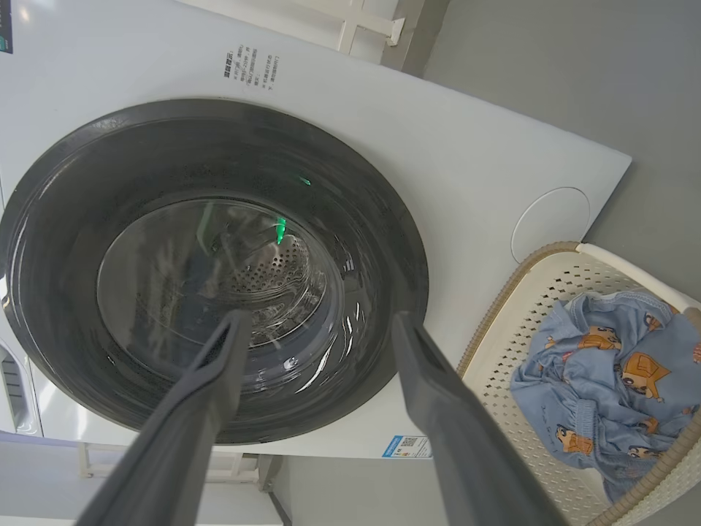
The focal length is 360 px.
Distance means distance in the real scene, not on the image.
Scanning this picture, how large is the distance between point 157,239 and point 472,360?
416mm

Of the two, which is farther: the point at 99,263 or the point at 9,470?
the point at 9,470

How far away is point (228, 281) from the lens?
1.506ft

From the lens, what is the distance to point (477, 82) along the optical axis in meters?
0.783

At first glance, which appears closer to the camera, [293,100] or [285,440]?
[293,100]

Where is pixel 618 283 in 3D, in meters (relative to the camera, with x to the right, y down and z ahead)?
(0.278, 0.021, 0.402)

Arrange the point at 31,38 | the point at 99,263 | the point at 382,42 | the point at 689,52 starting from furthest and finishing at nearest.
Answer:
the point at 382,42 > the point at 689,52 > the point at 99,263 > the point at 31,38

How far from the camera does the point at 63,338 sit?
14.29 inches

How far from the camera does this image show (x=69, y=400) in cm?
44.2

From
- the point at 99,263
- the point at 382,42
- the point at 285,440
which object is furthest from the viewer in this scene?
the point at 382,42

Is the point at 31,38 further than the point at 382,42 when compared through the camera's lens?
No

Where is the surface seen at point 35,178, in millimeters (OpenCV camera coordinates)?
(-268, -72, 275)

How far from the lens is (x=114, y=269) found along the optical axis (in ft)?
1.219

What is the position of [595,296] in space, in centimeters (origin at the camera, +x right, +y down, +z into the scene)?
(26.5, 3.7, 41.9)

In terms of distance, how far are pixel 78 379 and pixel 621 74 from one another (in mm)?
786

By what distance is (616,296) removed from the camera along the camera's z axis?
400 millimetres

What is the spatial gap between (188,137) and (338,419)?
416 mm

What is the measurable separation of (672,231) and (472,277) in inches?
8.22

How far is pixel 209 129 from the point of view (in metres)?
0.287

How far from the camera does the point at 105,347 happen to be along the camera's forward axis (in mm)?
400

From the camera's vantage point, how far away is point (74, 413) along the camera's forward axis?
1.493ft

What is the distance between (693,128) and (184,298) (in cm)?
61.6
